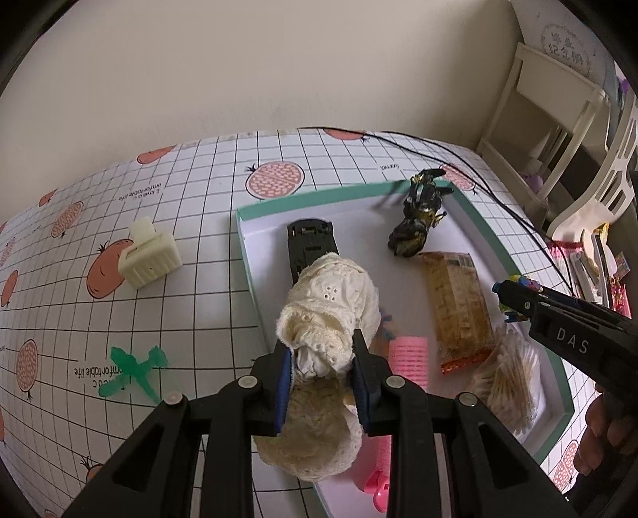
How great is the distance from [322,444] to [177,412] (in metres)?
0.062

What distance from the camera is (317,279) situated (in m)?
0.124

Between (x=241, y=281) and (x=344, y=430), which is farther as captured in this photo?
(x=241, y=281)

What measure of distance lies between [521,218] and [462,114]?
0.269 m

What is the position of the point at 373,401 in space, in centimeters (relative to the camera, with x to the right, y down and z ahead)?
(1.8, 4.1, 7.0)

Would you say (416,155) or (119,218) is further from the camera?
(416,155)

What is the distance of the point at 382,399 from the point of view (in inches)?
2.84

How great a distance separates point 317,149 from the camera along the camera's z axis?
0.943 feet

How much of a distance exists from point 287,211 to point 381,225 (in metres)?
0.087

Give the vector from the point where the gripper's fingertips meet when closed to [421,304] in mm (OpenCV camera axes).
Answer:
(82, -11, 50)

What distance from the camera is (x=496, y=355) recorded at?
139 millimetres

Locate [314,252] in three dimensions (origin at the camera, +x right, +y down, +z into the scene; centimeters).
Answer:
(-0.2, -1.5, 16.6)

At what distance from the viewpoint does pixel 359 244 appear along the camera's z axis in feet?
0.675

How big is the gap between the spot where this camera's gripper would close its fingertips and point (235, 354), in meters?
0.063

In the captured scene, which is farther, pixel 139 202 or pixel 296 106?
pixel 296 106

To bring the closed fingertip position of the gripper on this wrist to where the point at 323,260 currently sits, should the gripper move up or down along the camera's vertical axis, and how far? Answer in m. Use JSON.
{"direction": "up", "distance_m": 0.042}

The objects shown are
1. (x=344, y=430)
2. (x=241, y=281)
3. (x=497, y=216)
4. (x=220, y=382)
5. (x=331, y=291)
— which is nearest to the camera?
(x=344, y=430)

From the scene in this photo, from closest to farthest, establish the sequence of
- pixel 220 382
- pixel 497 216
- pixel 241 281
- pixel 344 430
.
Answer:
pixel 344 430
pixel 220 382
pixel 241 281
pixel 497 216

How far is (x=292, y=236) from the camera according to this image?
0.176 meters

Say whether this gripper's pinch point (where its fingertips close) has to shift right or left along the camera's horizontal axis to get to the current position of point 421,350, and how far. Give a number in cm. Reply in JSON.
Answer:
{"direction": "right", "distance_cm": 5.8}

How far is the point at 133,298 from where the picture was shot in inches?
6.45

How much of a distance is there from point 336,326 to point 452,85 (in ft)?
1.644

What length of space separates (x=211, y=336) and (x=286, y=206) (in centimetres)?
11.8

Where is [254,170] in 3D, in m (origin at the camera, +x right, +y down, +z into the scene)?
(-0.073, -0.118, 0.255)

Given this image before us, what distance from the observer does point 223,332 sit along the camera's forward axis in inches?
6.32

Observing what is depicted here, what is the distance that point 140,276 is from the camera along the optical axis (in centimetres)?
16.0

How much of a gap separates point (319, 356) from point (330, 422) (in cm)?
3.1
